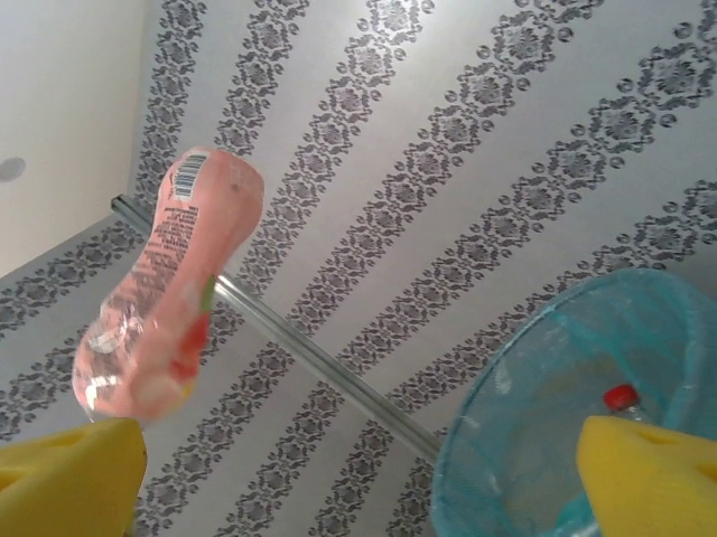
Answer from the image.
Looking at the image, how far left or right of the fingertips is the pink bottle near (136, 371) in cm? Digits only. Count right as positive. -11.6
Along the gripper's pointing direction, would the pink bottle near (136, 371) lie beyond a 4.9 cm advance? yes
